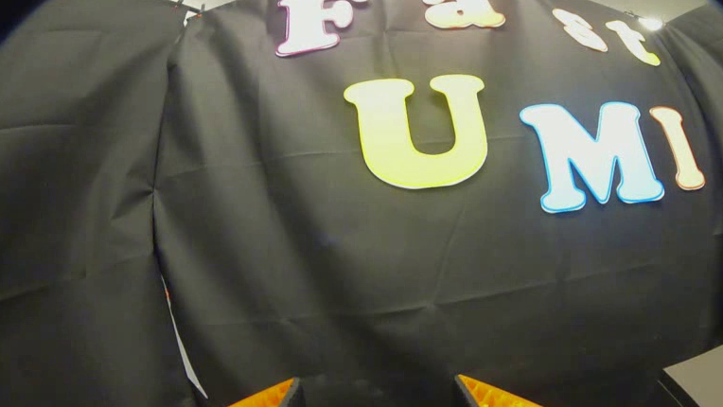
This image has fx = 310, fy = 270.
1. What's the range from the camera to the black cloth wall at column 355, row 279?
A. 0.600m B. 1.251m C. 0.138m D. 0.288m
A
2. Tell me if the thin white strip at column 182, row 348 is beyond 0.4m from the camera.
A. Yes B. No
A
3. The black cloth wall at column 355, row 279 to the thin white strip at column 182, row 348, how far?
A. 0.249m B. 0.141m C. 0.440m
C
